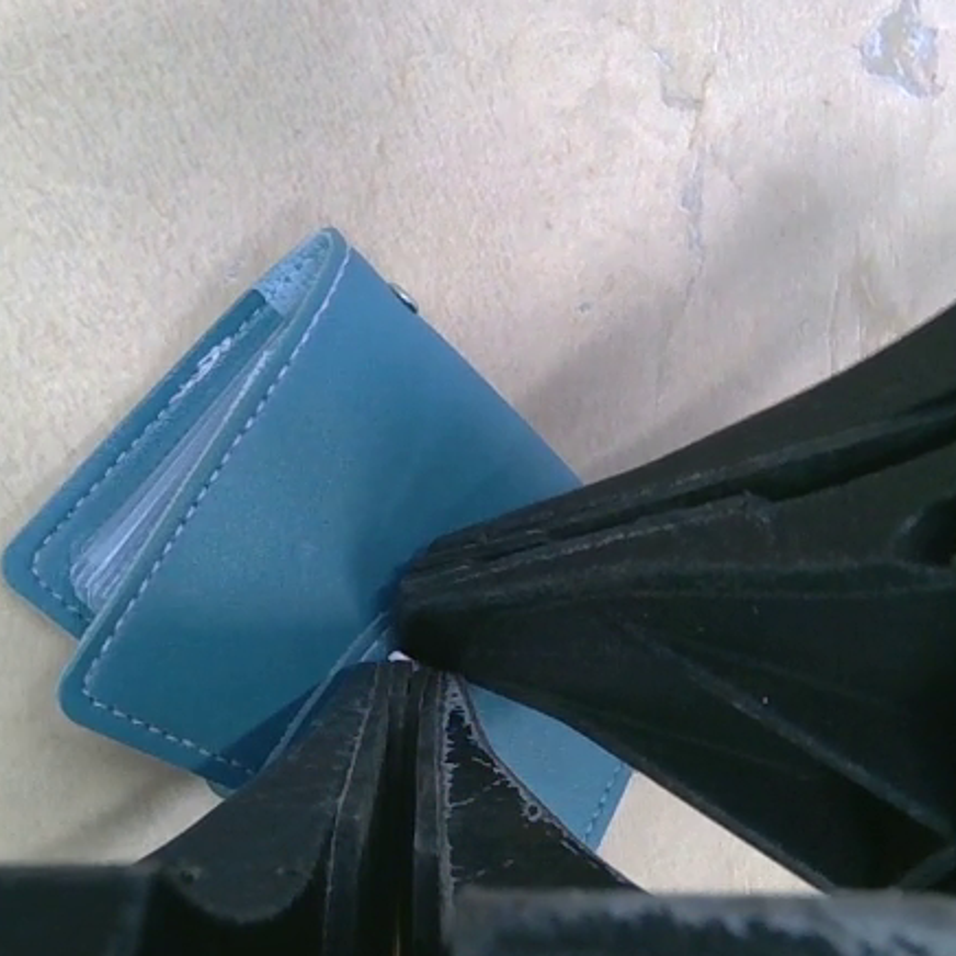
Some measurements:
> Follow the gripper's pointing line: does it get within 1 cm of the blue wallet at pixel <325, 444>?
no
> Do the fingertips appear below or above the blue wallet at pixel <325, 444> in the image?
below
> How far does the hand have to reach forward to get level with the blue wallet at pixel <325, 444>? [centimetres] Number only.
2.4
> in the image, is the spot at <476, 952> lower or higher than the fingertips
lower
